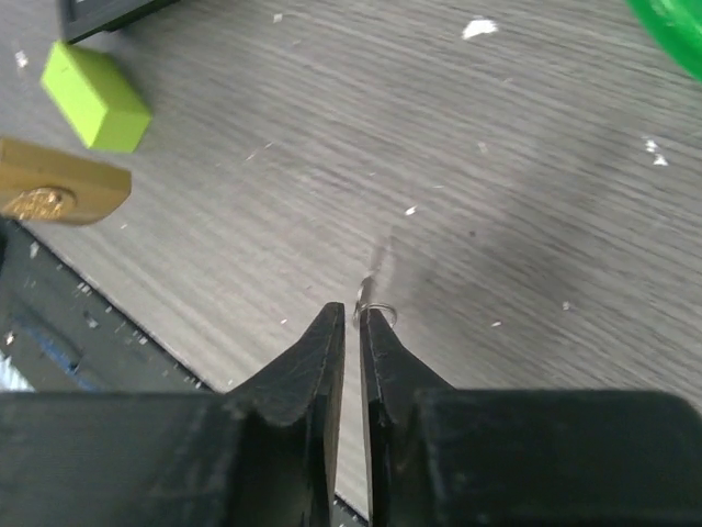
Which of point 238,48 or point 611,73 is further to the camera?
point 238,48

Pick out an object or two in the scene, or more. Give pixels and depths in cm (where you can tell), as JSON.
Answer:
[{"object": "small silver key", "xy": [363, 301]}, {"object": "brass padlock", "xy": [41, 193], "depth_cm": 12.1}]

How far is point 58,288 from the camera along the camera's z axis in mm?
302

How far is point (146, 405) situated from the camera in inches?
1.35

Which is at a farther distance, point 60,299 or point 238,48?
point 60,299

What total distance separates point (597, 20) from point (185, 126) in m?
0.174

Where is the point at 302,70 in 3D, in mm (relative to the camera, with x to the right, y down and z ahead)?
(-19, -76, 186)

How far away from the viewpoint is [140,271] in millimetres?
257

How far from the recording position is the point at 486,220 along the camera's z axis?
15.8 cm

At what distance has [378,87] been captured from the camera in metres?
0.171

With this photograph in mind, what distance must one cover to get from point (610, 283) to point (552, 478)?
0.422ft

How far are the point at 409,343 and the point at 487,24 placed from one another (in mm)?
112

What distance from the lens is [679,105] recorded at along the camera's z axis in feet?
0.414

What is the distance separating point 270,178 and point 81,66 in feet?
0.363

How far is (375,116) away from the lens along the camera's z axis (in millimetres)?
173

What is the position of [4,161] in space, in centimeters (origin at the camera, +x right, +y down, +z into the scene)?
(-8.0, -2.4, 11.1)

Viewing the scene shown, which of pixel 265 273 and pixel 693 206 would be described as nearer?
pixel 693 206

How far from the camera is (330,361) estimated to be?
110mm
